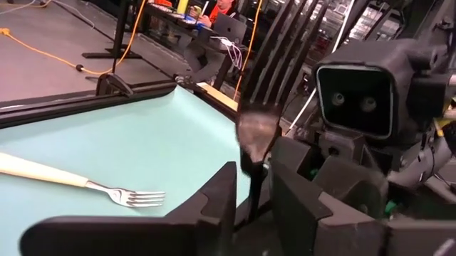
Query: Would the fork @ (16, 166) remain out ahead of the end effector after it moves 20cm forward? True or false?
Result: false
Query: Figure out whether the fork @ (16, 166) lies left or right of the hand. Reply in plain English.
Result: I'm going with left.
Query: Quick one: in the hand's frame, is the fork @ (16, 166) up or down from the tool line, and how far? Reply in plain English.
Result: You'd move 6.8cm down.
